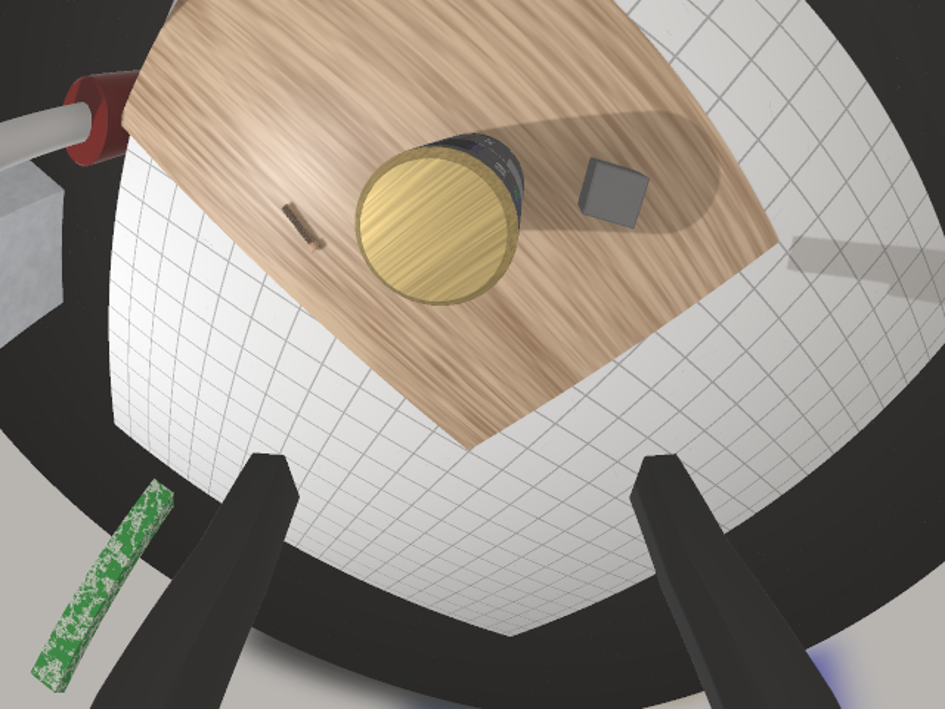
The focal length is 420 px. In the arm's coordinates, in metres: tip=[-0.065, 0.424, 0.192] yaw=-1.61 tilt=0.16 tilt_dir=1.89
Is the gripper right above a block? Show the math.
Block: at (613, 192)
Spot straight below the gripper: (510, 239)
Gap right in the image ≈ 0.059 m
Gap up in the image ≈ 0.044 m
Image right, in the arm's axes = (cos(yaw), sin(yaw)) = (cos(-1.61), sin(-1.61)) = (-0.039, -0.999)
Image up, in the arm's axes = (-sin(yaw), cos(yaw)) = (0.999, -0.039)
Move = gap right · image right + gap up · image up = 0.059 · (-0.039, -0.999) + 0.044 · (0.999, -0.039) = (0.042, -0.061) m
Target = tip + move = (-0.065, 0.424) + (0.042, -0.061) = (-0.023, 0.363) m
Length of the move = √(0.042² + (-0.061)²) = 0.074 m
Lined up (within 0.02 m)? 0.074 ≥ 0.02, so no
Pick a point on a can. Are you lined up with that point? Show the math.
Can: at (442, 219)
Spot straight below the gripper: (510, 239)
Gap right in the image ≈ -0.021 m
Gap up in the image ≈ 0.043 m
Image right, in the arm's axes = (cos(yaw), sin(yaw)) = (cos(-1.61), sin(-1.61)) = (-0.039, -0.999)
Image up, in the arm's axes = (-sin(yaw), cos(yaw)) = (0.999, -0.039)
Move = gap right · image right + gap up · image up = -0.021 · (-0.039, -0.999) + 0.043 · (0.999, -0.039) = (0.044, 0.019) m
Target = tip + move = (-0.065, 0.424) + (0.044, 0.019) = (-0.021, 0.443) m
Length of the move = √(0.044² + 0.019²) = 0.048 m
Lined up (within 0.02 m)? 0.048 ≥ 0.02, so no
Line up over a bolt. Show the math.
Bolt: at (300, 229)
Spot straight below the gripper: (510, 239)
Gap right in the image ≈ -0.151 m
Gap up in the image ≈ 0.006 m
Image right, in the arm's axes = (cos(yaw), sin(yaw)) = (cos(-1.61), sin(-1.61)) = (-0.039, -0.999)
Image up, in the arm's axes = (-sin(yaw), cos(yaw)) = (0.999, -0.039)
Move = gap right · image right + gap up · image up = -0.151 · (-0.039, -0.999) + 0.006 · (0.999, -0.039) = (0.012, 0.151) m
Target = tip + move = (-0.065, 0.424) + (0.012, 0.151) = (-0.053, 0.575) m
Length of the move = √(0.012² + 0.151²) = 0.151 m
Lined up already (within 0.02 m)? 0.151 ≥ 0.02, so no
